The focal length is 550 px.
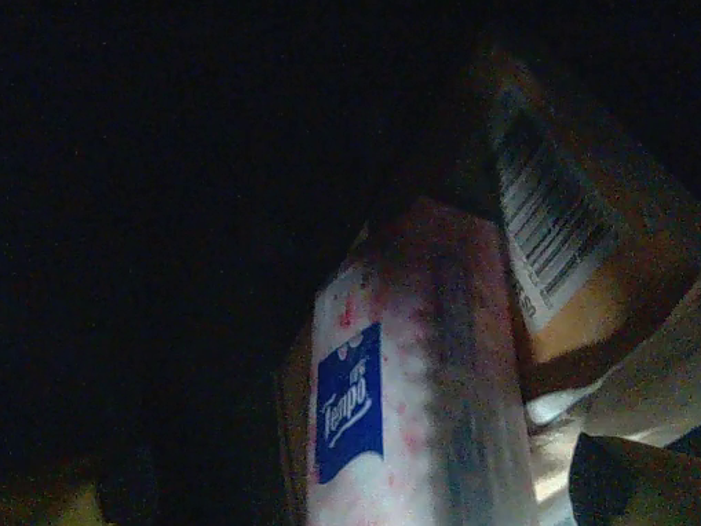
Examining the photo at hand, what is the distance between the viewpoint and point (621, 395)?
10.1 cm

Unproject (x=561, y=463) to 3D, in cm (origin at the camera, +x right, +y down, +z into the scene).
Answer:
(4.6, 4.3, 11.7)

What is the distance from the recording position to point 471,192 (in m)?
0.126

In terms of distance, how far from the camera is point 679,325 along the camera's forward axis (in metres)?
0.087

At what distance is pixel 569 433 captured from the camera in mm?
110

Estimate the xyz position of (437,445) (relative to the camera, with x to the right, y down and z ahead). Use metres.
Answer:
(0.015, 0.033, 0.097)

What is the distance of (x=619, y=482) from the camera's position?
0.252 feet

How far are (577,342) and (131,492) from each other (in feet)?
0.272

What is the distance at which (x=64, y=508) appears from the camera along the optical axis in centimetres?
6.7

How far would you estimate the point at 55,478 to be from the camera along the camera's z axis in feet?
0.250

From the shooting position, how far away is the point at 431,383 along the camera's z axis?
0.102 metres

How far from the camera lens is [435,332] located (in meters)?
0.107

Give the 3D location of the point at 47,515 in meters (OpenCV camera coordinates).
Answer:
(-0.037, 0.031, 0.066)
